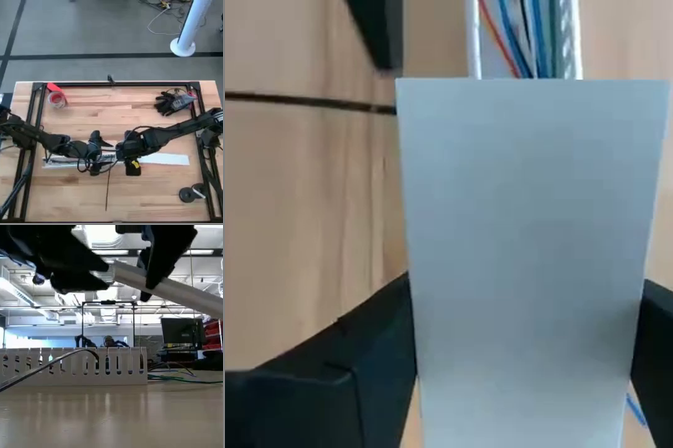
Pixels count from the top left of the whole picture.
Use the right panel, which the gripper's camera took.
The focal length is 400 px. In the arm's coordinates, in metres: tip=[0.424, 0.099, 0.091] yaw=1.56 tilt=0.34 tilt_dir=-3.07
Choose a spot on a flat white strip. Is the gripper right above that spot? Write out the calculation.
Flat white strip: at (530, 249)
Spot straight below the gripper: (531, 292)
Error right in the image: about -0.002 m
Error up in the image: about 0.014 m
Image right, in the arm's axes = (cos(yaw), sin(yaw)) = (cos(1.56), sin(1.56)) = (0.011, 1.000)
Image up, in the arm's axes = (-sin(yaw), cos(yaw)) = (-1.000, 0.011)
Move = error right * image right + error up * image up = -0.002 * (0.011, 1.000) + 0.014 * (-1.000, 0.011) = (-0.014, -0.002) m
Goal = tip + move = (0.424, 0.099) + (-0.014, -0.002) = (0.410, 0.097) m
Length of the move = sqrt((-0.014)^2 + (-0.002)^2) = 0.014 m
Lined up (within 0.02 m)? 0.014 < 0.02, so yes
